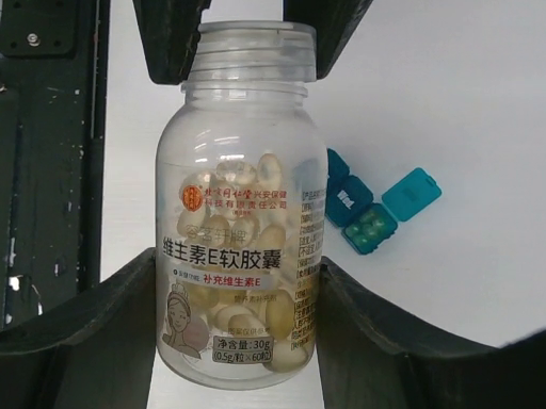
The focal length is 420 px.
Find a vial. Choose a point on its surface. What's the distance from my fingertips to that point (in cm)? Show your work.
Where the fingertips would meet: at (236, 263), depth ≈ 14.9 cm
Vial: at (241, 165), depth ≈ 10.2 cm
Forward = object depth − fingertip depth = 10.2 − 14.9 = -4.7 cm
Right of the fingertips ≈ 0.2 cm
Down from the fingertips ≈ -2.9 cm
Total distance = √(forward² + right² + down²) = √((-4.7)² + 0.2² + (-2.9)²) = 5.5 cm
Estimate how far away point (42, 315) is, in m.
0.090
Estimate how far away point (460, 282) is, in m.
0.341
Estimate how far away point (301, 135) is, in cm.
10.9
